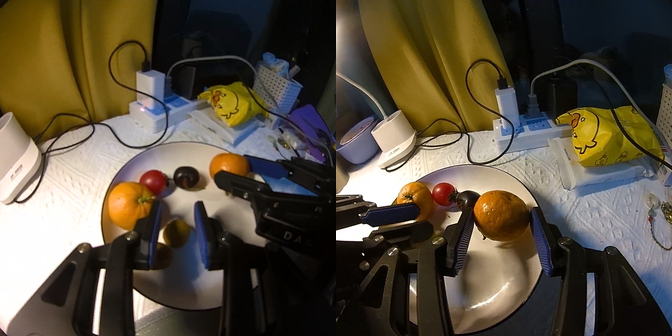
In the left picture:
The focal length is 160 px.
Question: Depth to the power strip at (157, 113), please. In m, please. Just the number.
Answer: 0.233

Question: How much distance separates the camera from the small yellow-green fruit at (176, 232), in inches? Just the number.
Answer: 4.8

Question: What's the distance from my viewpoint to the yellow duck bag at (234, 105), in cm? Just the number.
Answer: 22.9

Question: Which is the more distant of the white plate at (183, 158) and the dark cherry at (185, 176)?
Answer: white plate

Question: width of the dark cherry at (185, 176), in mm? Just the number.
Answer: 28

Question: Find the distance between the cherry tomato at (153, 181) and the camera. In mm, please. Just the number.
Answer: 151

